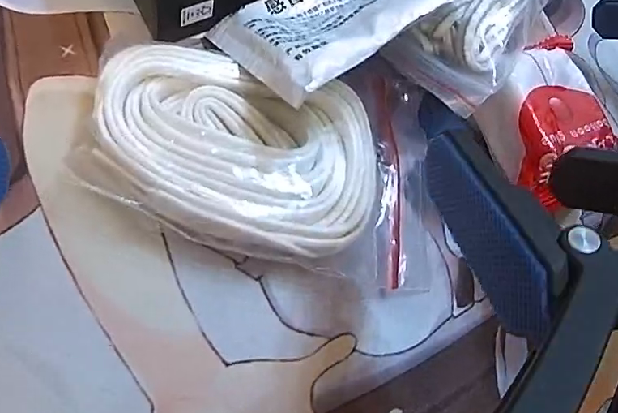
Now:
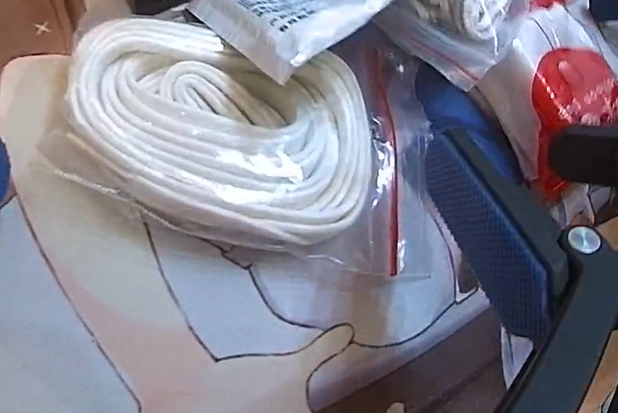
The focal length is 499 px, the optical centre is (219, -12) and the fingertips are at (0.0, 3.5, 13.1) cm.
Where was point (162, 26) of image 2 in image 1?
[183, 52]
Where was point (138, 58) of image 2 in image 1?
[161, 81]
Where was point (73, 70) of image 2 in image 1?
[99, 91]
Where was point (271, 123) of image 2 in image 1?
[283, 144]
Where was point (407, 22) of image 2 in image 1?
[412, 54]
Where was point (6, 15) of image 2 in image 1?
[32, 37]
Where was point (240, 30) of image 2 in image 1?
[258, 58]
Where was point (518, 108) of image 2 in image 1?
[508, 136]
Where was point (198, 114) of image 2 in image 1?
[216, 134]
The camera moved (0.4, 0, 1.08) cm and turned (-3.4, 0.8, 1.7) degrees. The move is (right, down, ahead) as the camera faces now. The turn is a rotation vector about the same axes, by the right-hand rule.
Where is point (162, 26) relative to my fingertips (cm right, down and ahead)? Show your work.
Same point in image 1: (183, 52)
Lens distortion: small
Without the rotation = (183, 52) rotated by (3.4, -0.8, -1.7) degrees = (178, 23)
Shift in x = 178 - 162 = 16 px
Pixels from centre = 178 - 219 = -41 px
Depth = (focal length · move right - pixels from centre · move ahead) / shift = (499 · 0.4 - (-41) · 1.08) / 16 = (199.6 - (-44.28)) / 16 = 243.88 / 16 = 15.2 cm
Right of the camera = (x - centre x) · depth / focal length = (162 - 219) · 15.2 / 499 = -1.7 cm
Down from the camera = (y - centre y) · depth / focal length = (26 - (-12)) · 15.2 / 499 = 1.2 cm
From the fingertips = (right, down, depth) - fingertips = (-1.7, 1.2, 15.2) - (0.0, 3.5, 13.1) = (-1.7, -2.3, 2.1) cm
Between the fingers? no
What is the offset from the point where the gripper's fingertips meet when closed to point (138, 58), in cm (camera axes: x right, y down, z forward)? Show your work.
Same point in image 1: (161, 81)
Lens distortion: small
Without the rotation = (161, 81) rotated by (3.4, -0.8, -1.7) degrees = (157, 53)
Shift in x = 157 - 138 = 19 px
Pixels from centre = 157 - 219 = -62 px
Depth = (focal length · move right - pixels from centre · move ahead) / shift = (499 · 0.4 - (-62) · 1.08) / 19 = (199.6 - (-66.96)) / 19 = 266.56 / 19 = 14.0 cm
Right of the camera = (x - centre x) · depth / focal length = (138 - 219) · 14.0 / 499 = -2.3 cm
Down from the camera = (y - centre y) · depth / focal length = (58 - (-12)) · 14.0 / 499 = 2.0 cm
From the fingertips = (right, down, depth) - fingertips = (-2.3, 2.0, 14.0) - (0.0, 3.5, 13.1) = (-2.3, -1.5, 0.9) cm
Between the fingers? maybe
